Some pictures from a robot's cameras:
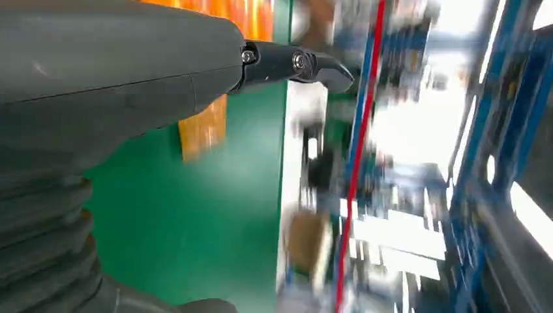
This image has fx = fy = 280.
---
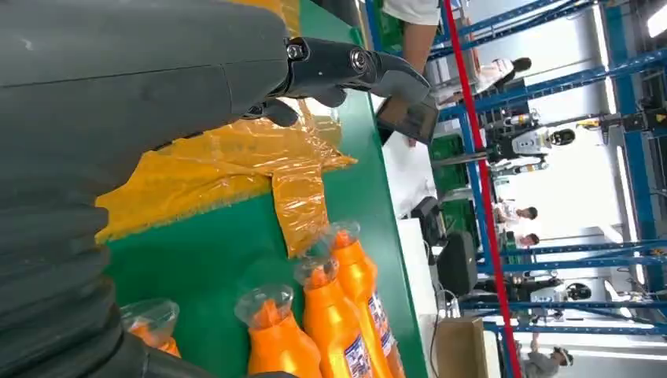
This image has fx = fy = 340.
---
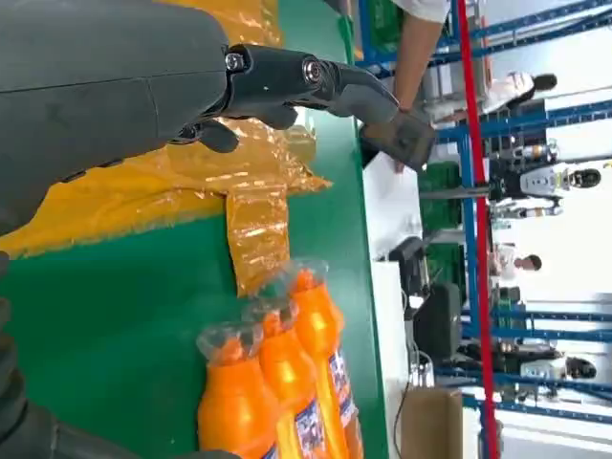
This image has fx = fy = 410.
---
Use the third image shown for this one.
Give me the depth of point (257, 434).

348mm

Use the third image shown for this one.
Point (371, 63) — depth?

2196mm

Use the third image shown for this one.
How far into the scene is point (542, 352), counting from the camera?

2973mm

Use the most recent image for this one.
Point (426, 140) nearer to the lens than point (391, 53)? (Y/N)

Y

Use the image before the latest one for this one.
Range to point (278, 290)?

370mm

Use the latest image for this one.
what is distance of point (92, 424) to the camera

288mm

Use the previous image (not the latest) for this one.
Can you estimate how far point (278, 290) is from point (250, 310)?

38mm

